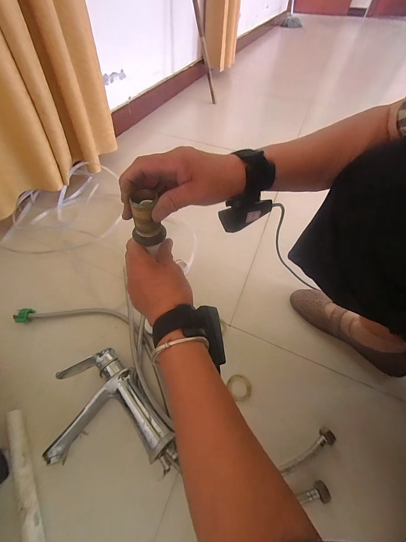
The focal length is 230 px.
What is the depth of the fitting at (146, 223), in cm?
26.8
